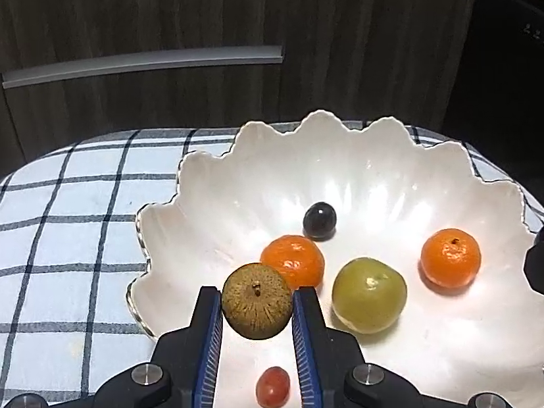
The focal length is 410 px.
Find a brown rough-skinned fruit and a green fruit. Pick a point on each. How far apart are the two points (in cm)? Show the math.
Brown rough-skinned fruit: pixel (255, 295), depth ≈ 11.0 cm
Green fruit: pixel (368, 295), depth ≈ 22.6 cm
Gap across the image ≈ 7.3 cm
Depth gap = 22.6 - 11.0 = 11.6 cm
Distance = √(gap across the image² + depth gap²) = √(7.3² + 11.6²) = 13.7 cm
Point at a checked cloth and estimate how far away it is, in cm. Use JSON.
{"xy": [25, 301], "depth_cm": 25.7}
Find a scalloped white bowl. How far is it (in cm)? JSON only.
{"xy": [493, 337], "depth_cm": 22.8}
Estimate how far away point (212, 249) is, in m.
0.285
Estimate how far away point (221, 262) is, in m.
0.284
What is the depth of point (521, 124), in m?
0.625
